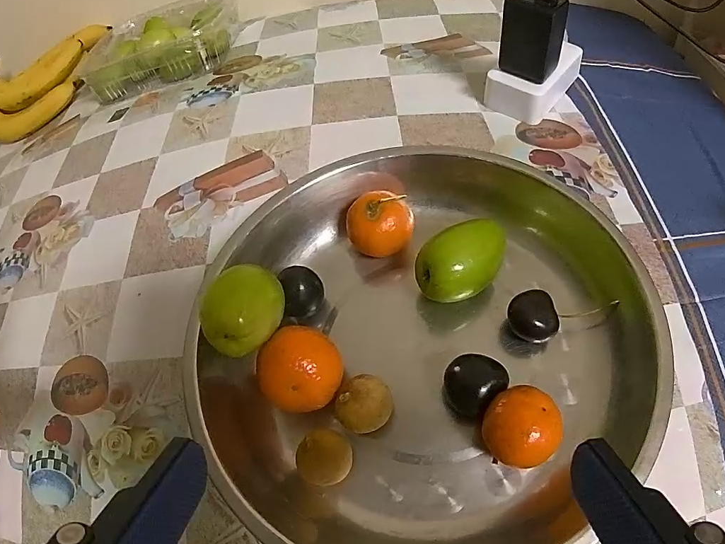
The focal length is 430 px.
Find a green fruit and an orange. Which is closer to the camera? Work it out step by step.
Green fruit: pixel (460, 261), depth ≈ 20.7 cm
Orange: pixel (299, 366), depth ≈ 18.7 cm
Depths: 18.7 < 20.7
Closer: orange
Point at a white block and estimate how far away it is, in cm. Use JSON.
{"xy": [527, 101], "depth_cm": 28.6}
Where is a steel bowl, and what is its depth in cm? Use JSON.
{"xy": [428, 523], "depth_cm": 18.3}
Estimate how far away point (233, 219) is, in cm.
27.3
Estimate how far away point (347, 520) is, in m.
0.183
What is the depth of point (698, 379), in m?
0.199
